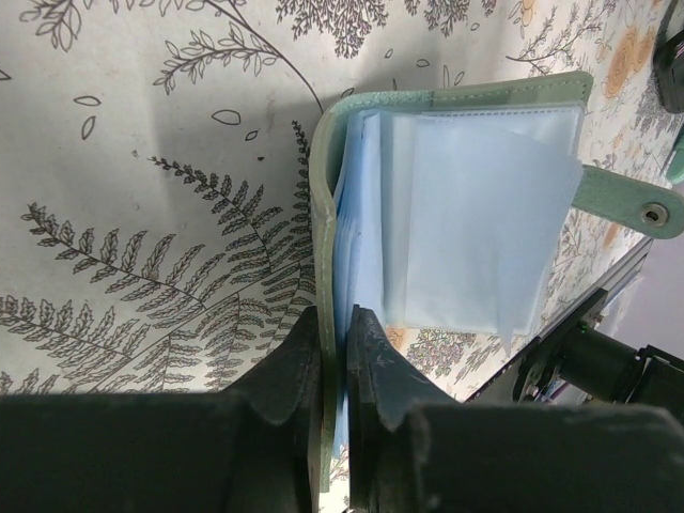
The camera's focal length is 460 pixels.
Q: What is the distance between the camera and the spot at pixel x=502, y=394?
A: 16.2 inches
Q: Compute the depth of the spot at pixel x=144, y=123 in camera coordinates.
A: 4.2 inches
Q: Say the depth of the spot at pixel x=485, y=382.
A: 14.4 inches
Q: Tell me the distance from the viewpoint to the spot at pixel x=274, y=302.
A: 6.3 inches
